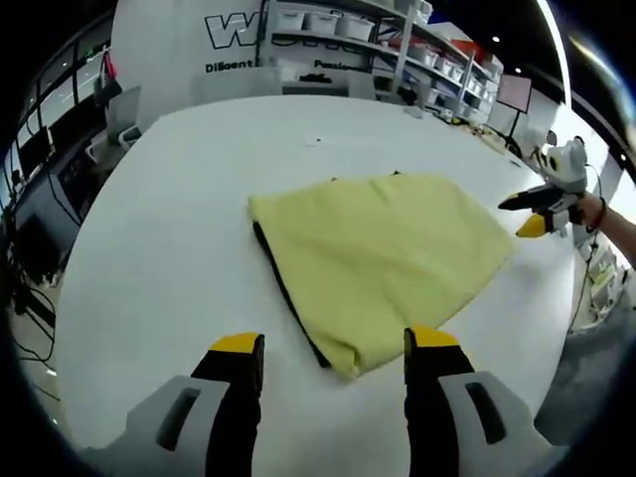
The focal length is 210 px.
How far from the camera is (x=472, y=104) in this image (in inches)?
112.95

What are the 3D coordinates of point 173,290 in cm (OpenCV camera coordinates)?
(-13.5, 4.7, 15.2)

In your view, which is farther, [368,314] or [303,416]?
[368,314]

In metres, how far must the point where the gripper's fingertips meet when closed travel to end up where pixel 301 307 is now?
0.031

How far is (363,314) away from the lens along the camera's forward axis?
156mm

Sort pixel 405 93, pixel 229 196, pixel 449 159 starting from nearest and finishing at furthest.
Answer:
1. pixel 229 196
2. pixel 449 159
3. pixel 405 93

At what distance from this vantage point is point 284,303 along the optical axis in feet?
0.538

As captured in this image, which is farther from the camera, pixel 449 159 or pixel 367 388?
pixel 449 159

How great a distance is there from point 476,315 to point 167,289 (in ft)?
1.008

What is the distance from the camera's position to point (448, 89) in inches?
107.18

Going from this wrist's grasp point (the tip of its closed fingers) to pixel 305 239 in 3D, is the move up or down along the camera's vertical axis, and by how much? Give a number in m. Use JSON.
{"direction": "up", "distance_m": 0.049}

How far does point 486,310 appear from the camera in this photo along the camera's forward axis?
6.79 inches

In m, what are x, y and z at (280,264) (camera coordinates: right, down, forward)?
(-0.036, 0.023, 0.177)

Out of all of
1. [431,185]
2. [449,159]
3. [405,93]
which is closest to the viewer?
[431,185]

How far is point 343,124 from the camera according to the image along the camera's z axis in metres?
0.500

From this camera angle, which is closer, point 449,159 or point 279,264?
point 279,264

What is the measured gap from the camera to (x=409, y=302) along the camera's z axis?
0.561 ft

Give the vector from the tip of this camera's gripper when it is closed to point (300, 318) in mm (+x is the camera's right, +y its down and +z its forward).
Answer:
(-14, 8, 23)

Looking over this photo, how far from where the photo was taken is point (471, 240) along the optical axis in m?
0.242

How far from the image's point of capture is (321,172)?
1.003ft

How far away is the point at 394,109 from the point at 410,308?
0.995m

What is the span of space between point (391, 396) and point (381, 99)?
8.748ft

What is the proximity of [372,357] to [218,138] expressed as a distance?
465mm

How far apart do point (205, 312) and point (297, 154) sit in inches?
11.32

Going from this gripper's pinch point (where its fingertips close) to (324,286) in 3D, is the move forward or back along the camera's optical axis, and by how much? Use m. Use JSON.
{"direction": "forward", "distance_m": 0.045}

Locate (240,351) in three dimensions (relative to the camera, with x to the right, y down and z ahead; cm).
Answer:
(-3.7, 5.1, 8.1)

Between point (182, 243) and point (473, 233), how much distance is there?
1.235 ft
